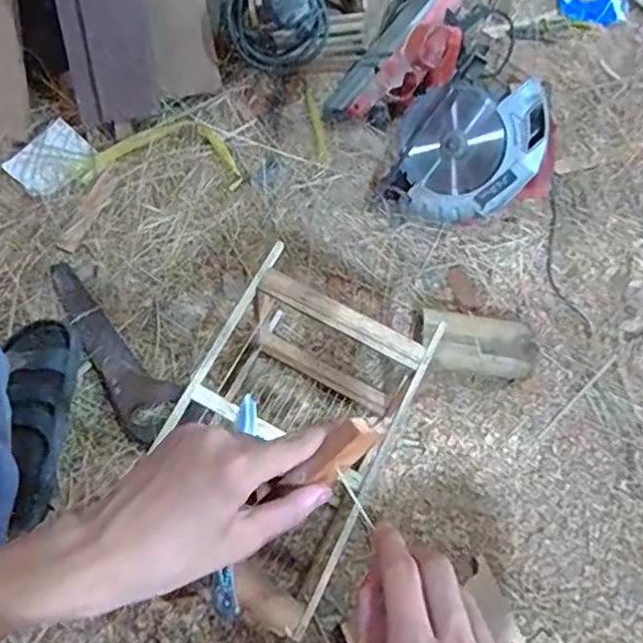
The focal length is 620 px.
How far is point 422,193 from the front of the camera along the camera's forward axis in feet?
3.087

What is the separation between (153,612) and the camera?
75.1cm

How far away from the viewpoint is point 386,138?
1.073 m

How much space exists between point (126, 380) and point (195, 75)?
550 millimetres

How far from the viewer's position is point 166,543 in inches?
12.49

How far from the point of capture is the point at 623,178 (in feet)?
3.586

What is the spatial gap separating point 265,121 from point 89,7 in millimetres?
335

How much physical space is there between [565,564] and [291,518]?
621mm

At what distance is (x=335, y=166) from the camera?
1.054 meters

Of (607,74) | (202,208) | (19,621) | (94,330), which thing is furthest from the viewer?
(607,74)

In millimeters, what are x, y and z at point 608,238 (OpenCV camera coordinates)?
(480, -141, 1050)

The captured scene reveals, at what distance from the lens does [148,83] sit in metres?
1.025

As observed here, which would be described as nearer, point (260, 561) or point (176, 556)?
point (176, 556)

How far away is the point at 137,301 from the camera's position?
93.3cm

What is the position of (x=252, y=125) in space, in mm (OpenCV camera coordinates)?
(-123, -348, 1072)

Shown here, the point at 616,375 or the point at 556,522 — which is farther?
the point at 616,375

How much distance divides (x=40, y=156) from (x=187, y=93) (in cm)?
27.9

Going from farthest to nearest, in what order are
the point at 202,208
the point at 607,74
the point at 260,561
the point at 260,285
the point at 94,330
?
the point at 607,74
the point at 202,208
the point at 94,330
the point at 260,561
the point at 260,285

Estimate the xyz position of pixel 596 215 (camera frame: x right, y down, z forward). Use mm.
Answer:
(467, -182, 1063)

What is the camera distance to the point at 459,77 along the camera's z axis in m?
0.896

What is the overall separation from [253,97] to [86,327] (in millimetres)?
511

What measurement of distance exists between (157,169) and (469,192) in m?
0.508

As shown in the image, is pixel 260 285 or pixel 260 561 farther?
pixel 260 561
